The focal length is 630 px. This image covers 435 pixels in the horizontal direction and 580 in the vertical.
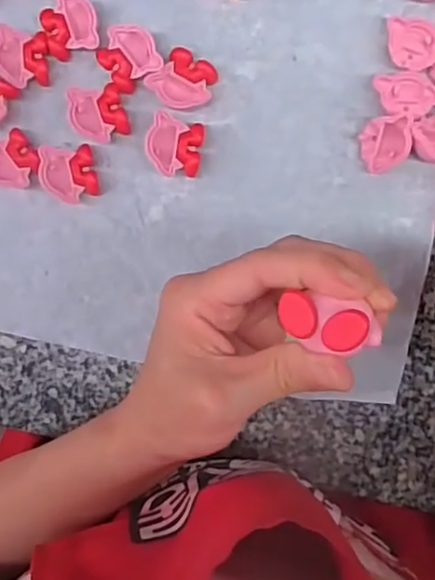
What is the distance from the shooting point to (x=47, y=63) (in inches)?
15.01

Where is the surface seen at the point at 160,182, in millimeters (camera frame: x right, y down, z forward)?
(-36, -67, 388)

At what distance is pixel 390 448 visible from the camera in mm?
393

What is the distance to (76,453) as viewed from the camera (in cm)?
29.2

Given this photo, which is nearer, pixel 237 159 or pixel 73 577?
pixel 73 577

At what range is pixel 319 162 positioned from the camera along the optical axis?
382 millimetres

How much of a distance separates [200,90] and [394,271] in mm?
159

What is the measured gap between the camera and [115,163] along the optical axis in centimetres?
38.8

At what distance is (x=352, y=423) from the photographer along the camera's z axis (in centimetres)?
39.3

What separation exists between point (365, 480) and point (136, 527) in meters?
0.17

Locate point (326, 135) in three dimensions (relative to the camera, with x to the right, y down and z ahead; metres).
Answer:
(0.065, -0.093, 0.380)

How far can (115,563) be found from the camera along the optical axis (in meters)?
0.25

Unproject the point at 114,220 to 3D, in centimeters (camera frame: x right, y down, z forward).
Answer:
(-6.5, -4.4, 39.0)

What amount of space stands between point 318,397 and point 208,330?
0.16 meters

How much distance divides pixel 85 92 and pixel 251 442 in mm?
239

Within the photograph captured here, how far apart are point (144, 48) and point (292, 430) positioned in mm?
249

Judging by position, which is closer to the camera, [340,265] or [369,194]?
[340,265]

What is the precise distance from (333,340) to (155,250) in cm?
19.2

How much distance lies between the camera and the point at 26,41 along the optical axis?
0.37 meters

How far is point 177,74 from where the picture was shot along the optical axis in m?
0.37

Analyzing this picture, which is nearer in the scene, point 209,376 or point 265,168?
point 209,376
